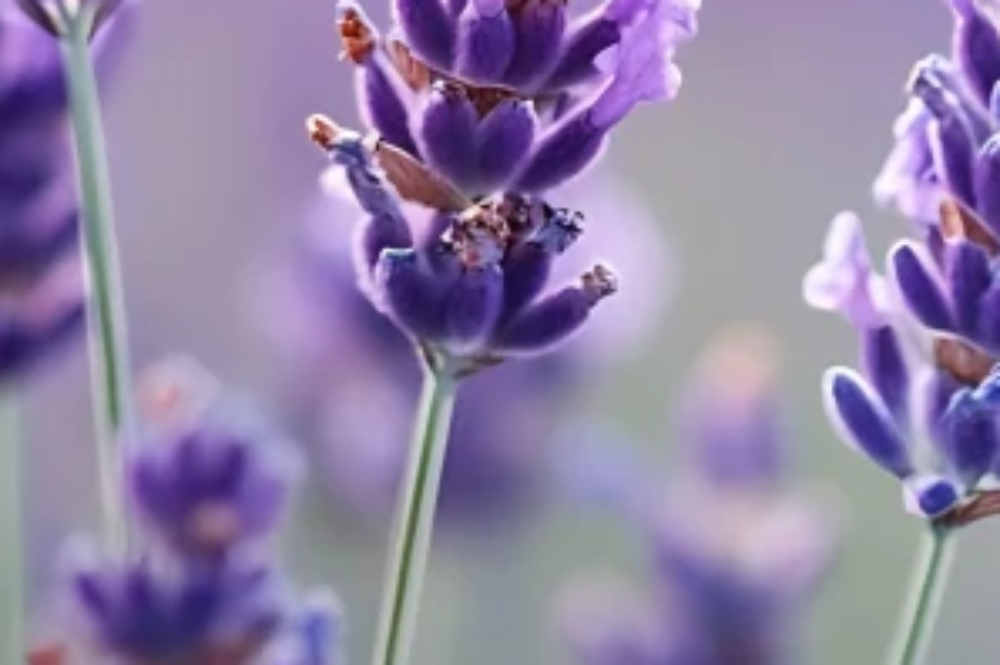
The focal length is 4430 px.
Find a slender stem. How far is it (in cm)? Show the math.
Position in the image: (95, 263)
Edge pixels: (75, 8), (122, 532)
Size in pixels = √((122 − 75)² + (532 − 8)²) = 526 px
Actual size ≈ 3.0 cm
Depth = focal length × actual size / size in pixels = 4430 × 3.0 / 526 = 25.3 cm
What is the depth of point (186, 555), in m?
0.231
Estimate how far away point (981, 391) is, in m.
0.245
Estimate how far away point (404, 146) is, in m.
0.244
